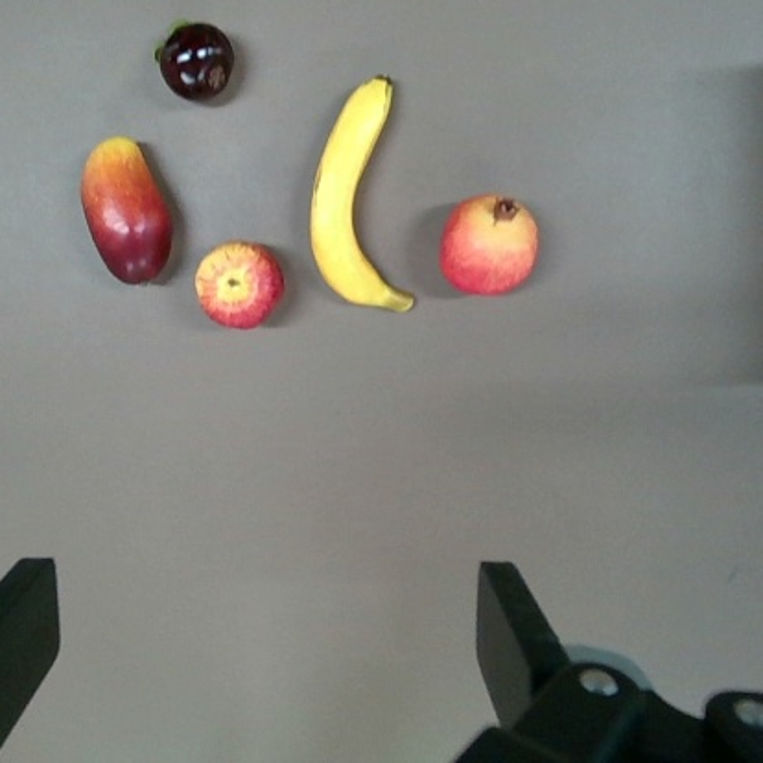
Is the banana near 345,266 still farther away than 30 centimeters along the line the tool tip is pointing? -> yep
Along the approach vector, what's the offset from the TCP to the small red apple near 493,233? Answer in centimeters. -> About 38.1 centimeters, forward only.
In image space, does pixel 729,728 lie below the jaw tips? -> Yep.
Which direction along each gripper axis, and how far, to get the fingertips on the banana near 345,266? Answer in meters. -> The gripper should go 0.037 meters right, 0.076 meters up and 0.429 meters forward.
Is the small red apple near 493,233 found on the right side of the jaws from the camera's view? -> yep
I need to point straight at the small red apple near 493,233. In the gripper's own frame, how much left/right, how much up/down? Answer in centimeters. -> You'd move 14.5 centimeters right and 10.1 centimeters up.
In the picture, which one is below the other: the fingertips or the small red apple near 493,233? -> In the picture, the fingertips are below the small red apple near 493,233.
